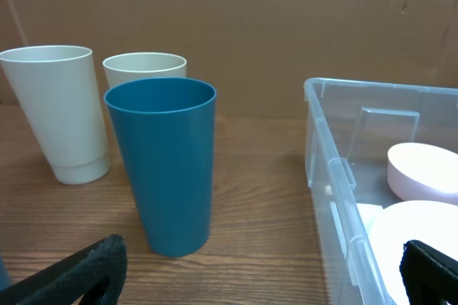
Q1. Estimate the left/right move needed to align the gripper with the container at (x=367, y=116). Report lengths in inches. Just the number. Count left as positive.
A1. -6

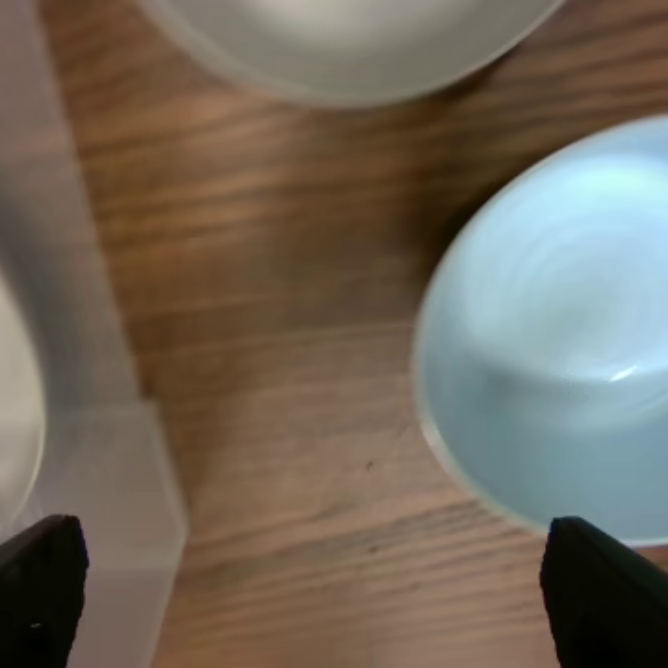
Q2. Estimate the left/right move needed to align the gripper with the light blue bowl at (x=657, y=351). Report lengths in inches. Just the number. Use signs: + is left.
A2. -5

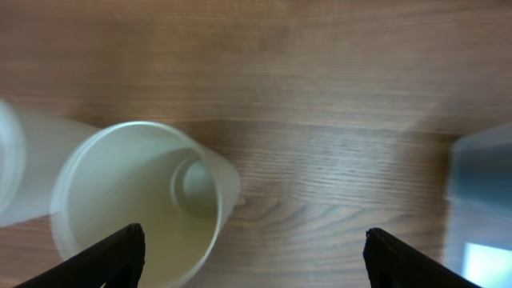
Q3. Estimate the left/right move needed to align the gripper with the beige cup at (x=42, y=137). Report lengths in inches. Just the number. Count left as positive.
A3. +6

